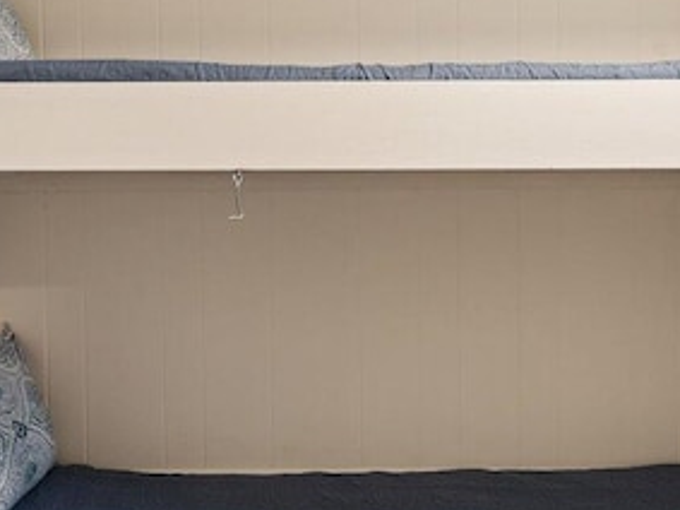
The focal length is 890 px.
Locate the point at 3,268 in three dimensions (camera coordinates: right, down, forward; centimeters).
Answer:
(-67, 3, 177)

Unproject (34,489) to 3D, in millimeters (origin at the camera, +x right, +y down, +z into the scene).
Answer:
(-539, 412, 1586)

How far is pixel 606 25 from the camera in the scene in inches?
69.3

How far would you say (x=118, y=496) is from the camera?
159 cm

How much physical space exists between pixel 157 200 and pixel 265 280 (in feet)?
0.88

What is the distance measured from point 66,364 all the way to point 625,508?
108cm

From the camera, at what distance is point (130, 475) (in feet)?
5.67

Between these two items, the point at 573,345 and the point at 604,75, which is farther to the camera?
the point at 573,345

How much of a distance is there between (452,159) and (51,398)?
3.51 ft

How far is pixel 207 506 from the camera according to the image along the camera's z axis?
5.10ft

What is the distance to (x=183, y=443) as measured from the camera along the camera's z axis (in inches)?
70.7

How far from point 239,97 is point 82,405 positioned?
942 mm

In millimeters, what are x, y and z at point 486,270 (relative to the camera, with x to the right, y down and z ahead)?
(291, 29, 1786)

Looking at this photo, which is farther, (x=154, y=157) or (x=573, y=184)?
(x=573, y=184)

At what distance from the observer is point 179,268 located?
1.77 metres

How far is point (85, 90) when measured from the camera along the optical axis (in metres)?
1.08

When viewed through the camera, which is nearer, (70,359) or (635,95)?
(635,95)

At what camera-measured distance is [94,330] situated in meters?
1.78

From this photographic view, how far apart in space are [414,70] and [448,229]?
27.4 inches

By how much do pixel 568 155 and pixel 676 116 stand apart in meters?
0.14

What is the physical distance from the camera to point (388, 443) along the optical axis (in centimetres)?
180
